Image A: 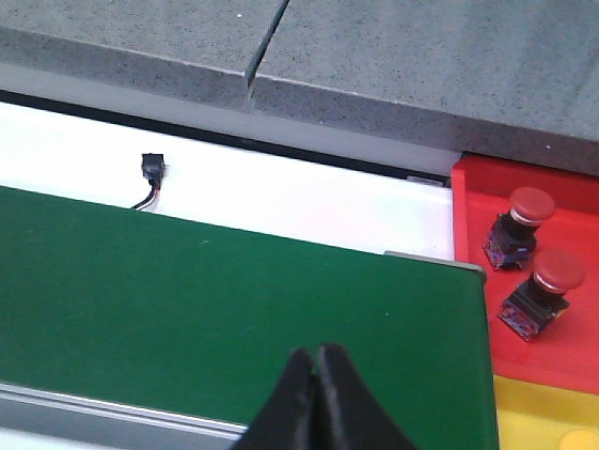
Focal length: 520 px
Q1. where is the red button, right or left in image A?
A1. Right.

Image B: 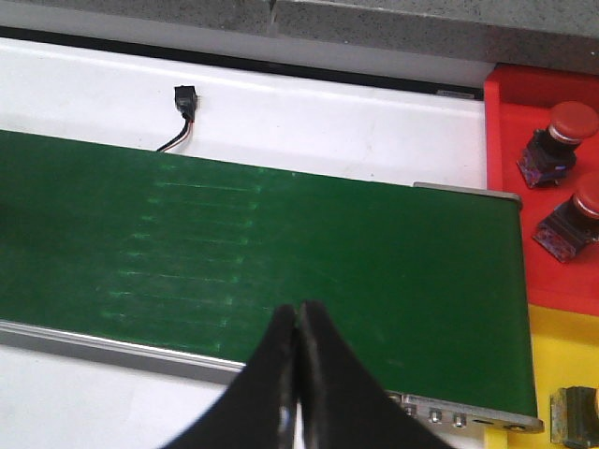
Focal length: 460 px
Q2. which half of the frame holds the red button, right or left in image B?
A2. Right.

